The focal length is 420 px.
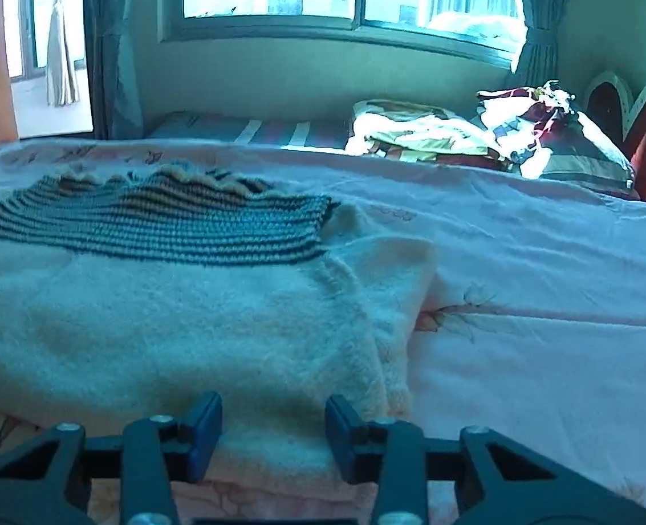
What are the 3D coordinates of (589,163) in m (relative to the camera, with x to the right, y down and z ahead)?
(0.842, -0.327, 1.119)

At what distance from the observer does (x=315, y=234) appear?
30.4 centimetres

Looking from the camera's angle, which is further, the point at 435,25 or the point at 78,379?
the point at 435,25

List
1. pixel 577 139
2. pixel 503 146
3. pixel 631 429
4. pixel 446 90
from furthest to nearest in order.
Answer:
pixel 446 90 > pixel 503 146 > pixel 577 139 > pixel 631 429

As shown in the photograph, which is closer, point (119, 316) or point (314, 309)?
point (119, 316)

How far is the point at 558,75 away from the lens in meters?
1.614

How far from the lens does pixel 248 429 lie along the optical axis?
157 millimetres

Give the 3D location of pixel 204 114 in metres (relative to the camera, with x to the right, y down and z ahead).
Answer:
(-0.530, -0.692, 1.823)

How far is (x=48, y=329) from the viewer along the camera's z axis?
0.184m

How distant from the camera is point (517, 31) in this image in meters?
1.682

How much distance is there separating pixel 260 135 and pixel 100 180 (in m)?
1.278

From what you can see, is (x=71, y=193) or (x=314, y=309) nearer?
(x=314, y=309)

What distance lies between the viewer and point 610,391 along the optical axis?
0.687 feet

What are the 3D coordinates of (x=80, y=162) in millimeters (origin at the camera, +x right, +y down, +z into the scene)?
(-294, -132, 452)

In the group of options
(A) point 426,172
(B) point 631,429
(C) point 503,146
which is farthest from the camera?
(C) point 503,146

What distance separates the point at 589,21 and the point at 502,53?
50.4cm

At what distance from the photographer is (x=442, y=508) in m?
0.132

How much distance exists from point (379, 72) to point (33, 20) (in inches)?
136.55

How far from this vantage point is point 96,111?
1.703 m

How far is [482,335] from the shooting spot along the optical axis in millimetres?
248

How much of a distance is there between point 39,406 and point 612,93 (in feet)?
6.883

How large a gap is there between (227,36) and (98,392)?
74.81 inches

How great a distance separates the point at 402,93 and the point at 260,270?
1758mm
